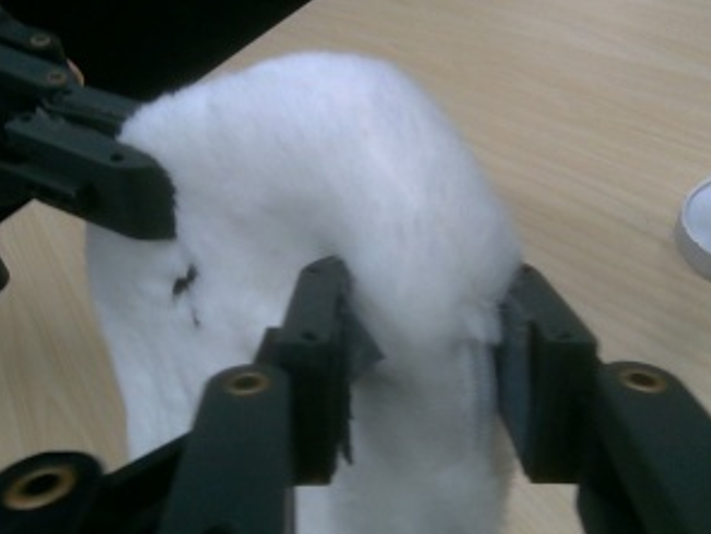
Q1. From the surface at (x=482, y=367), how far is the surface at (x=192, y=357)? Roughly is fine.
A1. 3in

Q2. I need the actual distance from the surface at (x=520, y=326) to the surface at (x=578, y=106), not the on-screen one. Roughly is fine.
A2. 11in

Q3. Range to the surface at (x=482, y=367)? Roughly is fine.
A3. 3in

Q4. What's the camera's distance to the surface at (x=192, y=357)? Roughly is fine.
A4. 6in

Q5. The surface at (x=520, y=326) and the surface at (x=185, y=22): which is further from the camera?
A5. the surface at (x=185, y=22)

